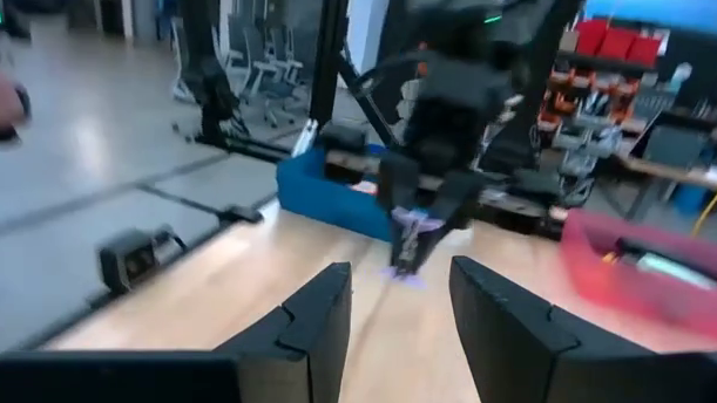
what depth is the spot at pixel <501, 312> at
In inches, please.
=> ~2.8 in.
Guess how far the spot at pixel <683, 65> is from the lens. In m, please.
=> ~3.706 m.
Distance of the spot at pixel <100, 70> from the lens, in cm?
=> ~485.8 cm.
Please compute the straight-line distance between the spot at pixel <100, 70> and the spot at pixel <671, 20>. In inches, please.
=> ~254.0 in.
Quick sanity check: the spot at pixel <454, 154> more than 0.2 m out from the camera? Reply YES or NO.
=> YES.
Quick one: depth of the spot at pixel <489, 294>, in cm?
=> ~7.8 cm.
